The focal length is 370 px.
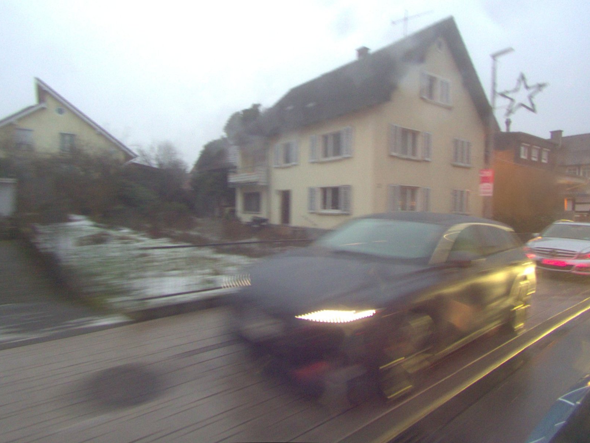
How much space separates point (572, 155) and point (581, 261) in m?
29.3

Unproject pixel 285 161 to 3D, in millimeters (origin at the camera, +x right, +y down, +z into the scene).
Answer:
(-605, -3464, 21899)

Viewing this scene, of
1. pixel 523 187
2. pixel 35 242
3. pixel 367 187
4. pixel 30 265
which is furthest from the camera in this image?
pixel 523 187

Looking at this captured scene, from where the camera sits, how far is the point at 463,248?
4.37 metres

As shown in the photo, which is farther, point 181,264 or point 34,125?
point 34,125

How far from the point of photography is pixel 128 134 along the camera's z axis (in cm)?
2147

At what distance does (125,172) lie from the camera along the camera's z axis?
26836 millimetres

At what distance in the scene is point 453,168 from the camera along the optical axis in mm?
18450

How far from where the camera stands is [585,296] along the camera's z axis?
291 inches

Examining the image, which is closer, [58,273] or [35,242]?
[58,273]

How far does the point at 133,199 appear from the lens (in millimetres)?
24718

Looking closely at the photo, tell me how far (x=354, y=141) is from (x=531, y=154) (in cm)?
1466

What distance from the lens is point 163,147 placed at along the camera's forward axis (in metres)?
31.8

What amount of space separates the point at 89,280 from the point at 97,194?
729 inches

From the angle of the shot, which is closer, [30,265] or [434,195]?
[30,265]

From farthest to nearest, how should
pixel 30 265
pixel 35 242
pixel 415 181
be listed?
pixel 415 181 → pixel 35 242 → pixel 30 265

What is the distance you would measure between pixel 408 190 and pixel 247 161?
1161 cm

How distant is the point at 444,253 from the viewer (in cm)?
374

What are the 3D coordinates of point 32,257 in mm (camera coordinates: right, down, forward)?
(-8508, 1111, 11445)

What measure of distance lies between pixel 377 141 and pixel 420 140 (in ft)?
10.1

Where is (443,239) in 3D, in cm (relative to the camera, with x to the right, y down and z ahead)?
(151, 17, 381)

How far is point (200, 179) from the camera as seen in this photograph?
2931 cm

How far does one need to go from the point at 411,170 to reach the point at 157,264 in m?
12.1
